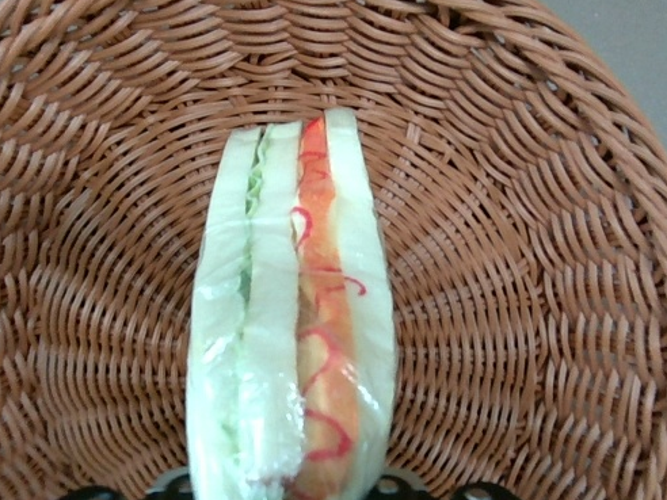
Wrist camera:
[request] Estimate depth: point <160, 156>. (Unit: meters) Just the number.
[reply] 0.213
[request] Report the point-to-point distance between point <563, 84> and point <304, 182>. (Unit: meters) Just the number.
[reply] 0.088
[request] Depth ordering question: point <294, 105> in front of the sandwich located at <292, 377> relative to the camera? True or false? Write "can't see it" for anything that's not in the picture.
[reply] False.
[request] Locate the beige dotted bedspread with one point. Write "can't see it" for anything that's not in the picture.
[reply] can't see it
